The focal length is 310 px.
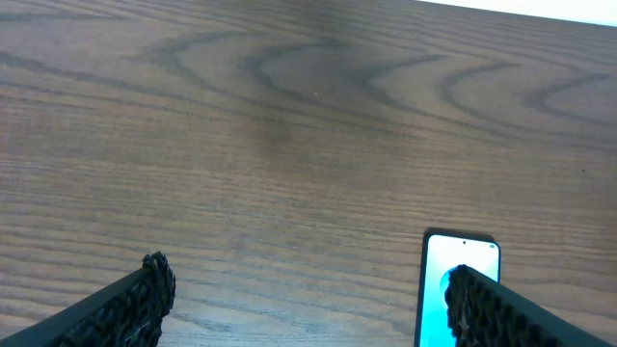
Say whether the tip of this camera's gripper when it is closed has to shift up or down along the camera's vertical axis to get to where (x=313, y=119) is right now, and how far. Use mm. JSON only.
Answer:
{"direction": "up", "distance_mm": 88}

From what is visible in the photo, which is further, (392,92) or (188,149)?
(392,92)

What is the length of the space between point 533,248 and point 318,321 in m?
0.229

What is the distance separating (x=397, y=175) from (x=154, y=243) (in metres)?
0.235

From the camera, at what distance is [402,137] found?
0.318m

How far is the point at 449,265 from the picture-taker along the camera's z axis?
11.48 inches

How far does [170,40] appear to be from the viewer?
12.17 inches

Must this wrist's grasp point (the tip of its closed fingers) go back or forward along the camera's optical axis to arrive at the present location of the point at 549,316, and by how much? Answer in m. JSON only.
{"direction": "back", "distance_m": 0.030}

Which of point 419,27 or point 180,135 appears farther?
point 419,27

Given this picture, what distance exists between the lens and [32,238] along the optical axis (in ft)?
0.874

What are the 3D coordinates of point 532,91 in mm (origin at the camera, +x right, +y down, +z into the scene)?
(247, -92, 345)

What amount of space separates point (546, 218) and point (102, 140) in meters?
0.444

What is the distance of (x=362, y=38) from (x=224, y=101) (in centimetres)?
16.1

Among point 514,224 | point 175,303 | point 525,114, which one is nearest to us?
point 175,303

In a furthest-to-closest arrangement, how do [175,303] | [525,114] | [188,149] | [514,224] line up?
[525,114], [514,224], [188,149], [175,303]

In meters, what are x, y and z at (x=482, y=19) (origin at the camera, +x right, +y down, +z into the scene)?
(0.195, -0.175, 0.353)

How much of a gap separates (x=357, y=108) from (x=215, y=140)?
5.64 inches

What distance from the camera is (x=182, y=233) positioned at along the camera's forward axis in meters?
0.280

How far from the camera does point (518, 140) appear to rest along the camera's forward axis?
1.092 ft

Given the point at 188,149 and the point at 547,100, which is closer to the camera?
the point at 188,149

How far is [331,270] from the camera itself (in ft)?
0.948

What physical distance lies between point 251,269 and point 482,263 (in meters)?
0.216

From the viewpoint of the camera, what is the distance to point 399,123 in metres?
0.321

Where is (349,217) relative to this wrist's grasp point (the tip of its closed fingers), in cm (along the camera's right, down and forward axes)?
(3.8, 0.8, 20.4)

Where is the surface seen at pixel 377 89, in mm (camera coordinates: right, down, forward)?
(69, -88, 324)

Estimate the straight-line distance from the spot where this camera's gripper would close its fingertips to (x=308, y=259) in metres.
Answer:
0.198

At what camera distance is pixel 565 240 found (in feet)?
1.049
